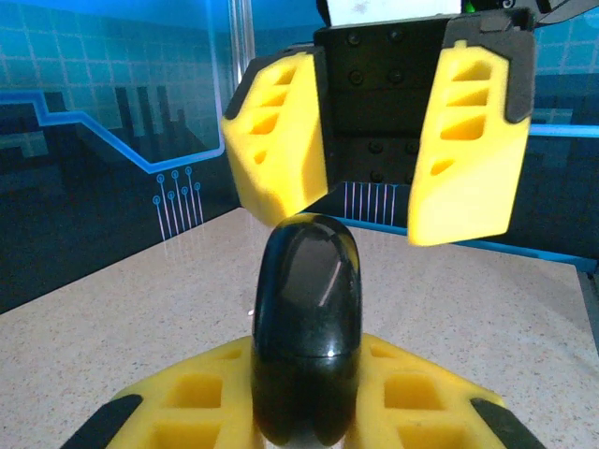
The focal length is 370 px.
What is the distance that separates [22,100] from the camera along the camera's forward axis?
500mm

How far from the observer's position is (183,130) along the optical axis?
748 mm

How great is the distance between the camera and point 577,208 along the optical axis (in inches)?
24.14

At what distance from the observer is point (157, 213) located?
2.361ft

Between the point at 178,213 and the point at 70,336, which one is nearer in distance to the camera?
the point at 70,336

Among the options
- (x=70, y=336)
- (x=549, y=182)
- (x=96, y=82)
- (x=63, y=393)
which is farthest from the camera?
(x=549, y=182)

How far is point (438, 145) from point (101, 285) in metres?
0.610

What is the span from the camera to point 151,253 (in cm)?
68.4

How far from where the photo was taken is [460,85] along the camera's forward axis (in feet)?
0.330

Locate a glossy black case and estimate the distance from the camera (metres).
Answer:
(306, 318), 0.058 metres

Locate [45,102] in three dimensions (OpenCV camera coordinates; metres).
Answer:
(-0.369, -0.177, 0.524)

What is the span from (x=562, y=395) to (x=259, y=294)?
41.5cm

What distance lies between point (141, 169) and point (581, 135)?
0.756 meters

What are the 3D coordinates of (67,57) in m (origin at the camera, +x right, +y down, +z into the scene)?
(-0.347, -0.250, 0.540)

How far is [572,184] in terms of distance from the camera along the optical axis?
0.607 metres

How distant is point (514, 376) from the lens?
1.222 ft

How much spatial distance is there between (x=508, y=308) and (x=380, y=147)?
0.432 m

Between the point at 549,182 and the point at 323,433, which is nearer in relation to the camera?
the point at 323,433
